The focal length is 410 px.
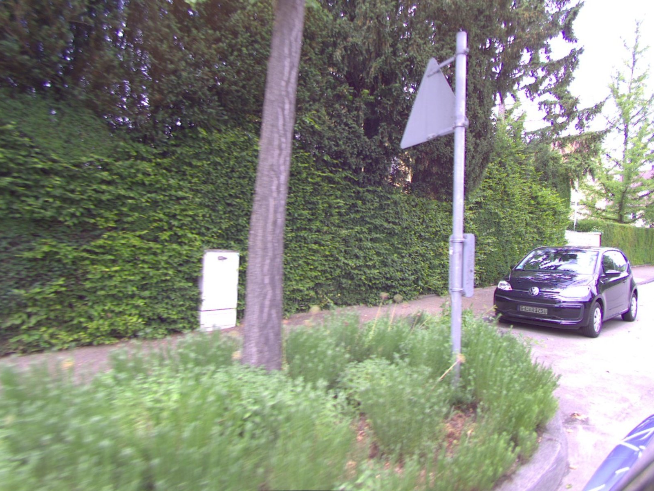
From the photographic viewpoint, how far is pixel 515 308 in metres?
7.38

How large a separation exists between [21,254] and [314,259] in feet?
14.2

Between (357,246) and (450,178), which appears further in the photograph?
(450,178)

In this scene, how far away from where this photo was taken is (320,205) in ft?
23.5

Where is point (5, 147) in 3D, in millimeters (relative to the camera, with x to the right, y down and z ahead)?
(-3354, -985, 4053)

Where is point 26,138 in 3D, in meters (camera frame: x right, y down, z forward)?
(-3.15, -1.08, 4.10)

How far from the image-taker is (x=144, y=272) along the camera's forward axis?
5212mm

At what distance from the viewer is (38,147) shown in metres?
4.27

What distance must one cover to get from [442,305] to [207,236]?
523cm

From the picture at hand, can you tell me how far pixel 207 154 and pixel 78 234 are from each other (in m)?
2.04

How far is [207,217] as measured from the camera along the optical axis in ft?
18.9

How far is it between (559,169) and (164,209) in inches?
566

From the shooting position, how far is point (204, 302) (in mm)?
5725

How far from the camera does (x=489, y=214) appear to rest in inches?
458

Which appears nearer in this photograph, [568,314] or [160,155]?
[160,155]

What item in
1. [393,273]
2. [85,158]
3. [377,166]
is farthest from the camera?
[393,273]

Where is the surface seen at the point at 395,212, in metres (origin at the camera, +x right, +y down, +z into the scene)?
(1.43, -0.67, 8.63)

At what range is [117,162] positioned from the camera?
4847 millimetres

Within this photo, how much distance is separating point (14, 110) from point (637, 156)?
2926cm

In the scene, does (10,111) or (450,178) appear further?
(450,178)

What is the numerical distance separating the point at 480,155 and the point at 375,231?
368 centimetres

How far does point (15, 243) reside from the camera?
427 centimetres

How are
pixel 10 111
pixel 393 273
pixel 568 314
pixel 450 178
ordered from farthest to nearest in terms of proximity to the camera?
1. pixel 450 178
2. pixel 393 273
3. pixel 568 314
4. pixel 10 111
